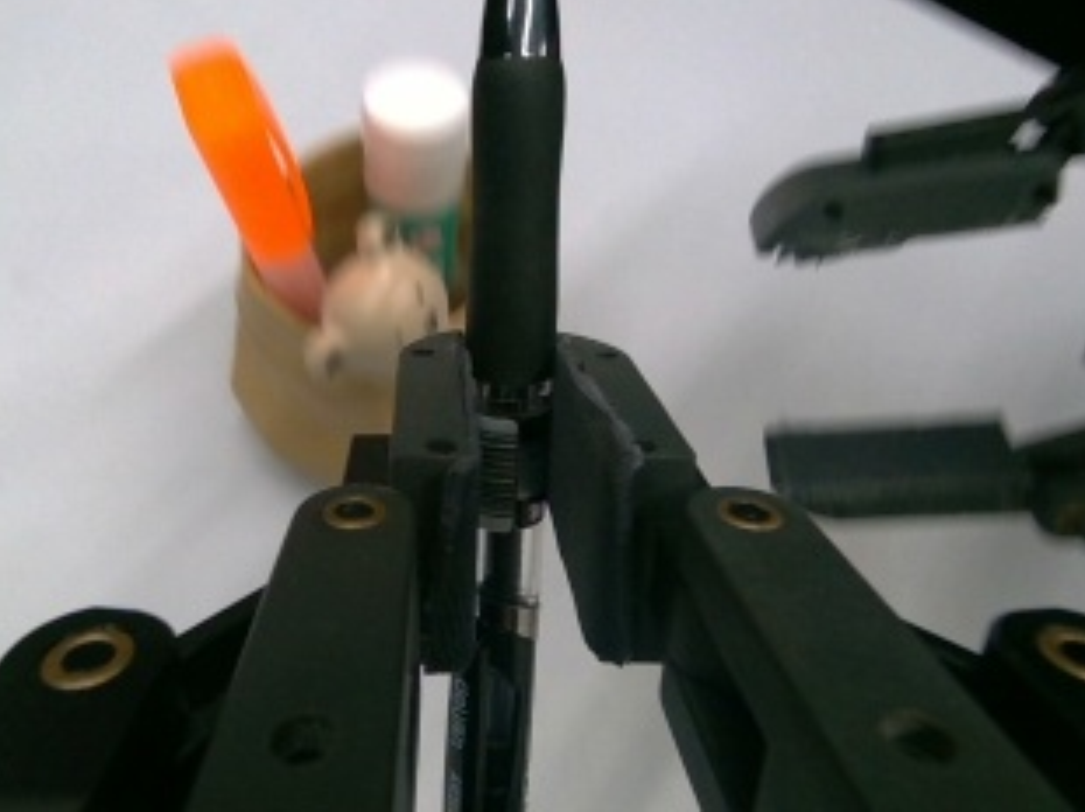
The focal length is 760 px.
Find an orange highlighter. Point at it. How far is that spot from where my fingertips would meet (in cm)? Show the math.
Where the fingertips would meet: pixel (523, 405), depth ≈ 11.2 cm
Orange highlighter: pixel (236, 131), depth ≈ 13.8 cm
Forward = object depth - fingertip depth = 13.8 - 11.2 = 2.6 cm
Right of the fingertips ≈ -5.0 cm
Down from the fingertips ≈ -5.0 cm
Straight-line distance = √(forward² + right² + down²) = √(2.6² + (-5.0)² + (-5.0)²) = 7.5 cm
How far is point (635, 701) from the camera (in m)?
0.22
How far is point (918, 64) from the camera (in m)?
0.39
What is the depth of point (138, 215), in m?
0.28
